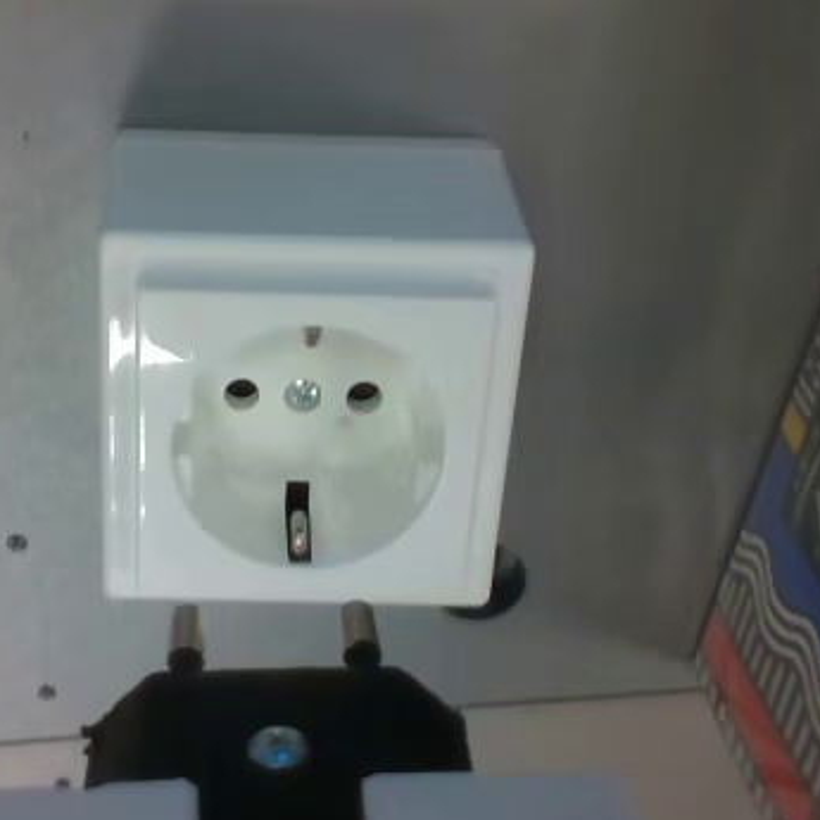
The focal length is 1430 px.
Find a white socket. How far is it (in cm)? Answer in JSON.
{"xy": [317, 295], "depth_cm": 19.7}
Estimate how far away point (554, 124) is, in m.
0.24
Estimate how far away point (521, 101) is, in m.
0.24
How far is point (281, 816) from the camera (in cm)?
10.8
